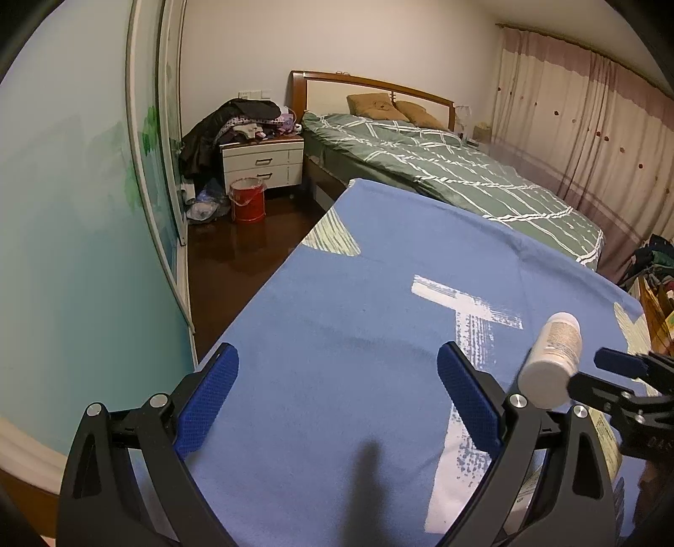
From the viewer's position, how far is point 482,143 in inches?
106.06

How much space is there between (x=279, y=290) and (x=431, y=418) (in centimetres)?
14.7

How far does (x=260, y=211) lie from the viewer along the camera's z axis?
1.680 meters

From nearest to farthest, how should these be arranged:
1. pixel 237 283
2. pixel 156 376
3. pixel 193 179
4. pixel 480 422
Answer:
pixel 480 422, pixel 156 376, pixel 237 283, pixel 193 179

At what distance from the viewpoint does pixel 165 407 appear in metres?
0.061

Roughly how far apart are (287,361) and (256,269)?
1.267m

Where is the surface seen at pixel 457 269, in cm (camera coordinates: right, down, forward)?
(13.0, -0.9, 25.2)

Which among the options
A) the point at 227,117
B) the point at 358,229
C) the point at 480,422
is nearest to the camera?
the point at 480,422

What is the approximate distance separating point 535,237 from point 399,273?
0.896 meters

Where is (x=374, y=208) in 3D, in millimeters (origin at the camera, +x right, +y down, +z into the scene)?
(49, -86, 308)

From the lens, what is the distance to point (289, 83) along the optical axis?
65.20 inches

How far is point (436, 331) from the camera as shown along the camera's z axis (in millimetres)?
191

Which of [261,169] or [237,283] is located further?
[261,169]

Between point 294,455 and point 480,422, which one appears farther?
point 294,455

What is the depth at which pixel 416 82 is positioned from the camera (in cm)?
202.3

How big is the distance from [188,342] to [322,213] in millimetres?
1297

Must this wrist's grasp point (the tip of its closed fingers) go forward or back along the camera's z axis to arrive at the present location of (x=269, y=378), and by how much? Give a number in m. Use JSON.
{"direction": "forward", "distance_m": 0.020}

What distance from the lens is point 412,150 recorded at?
1.460 meters

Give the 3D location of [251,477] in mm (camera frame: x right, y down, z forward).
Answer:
(-44, 106, 102)

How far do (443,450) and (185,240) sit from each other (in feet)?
5.521

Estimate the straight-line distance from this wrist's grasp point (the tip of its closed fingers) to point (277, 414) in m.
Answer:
0.055

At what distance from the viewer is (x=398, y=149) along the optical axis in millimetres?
1418

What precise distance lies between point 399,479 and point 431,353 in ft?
0.310

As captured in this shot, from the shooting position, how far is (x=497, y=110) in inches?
90.30

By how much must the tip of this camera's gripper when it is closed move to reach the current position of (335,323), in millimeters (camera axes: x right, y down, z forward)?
(1, -1, 59)

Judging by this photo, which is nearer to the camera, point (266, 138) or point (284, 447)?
point (284, 447)

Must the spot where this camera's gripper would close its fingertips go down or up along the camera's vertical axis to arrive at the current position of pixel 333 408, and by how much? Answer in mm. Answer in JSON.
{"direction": "down", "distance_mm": 43}
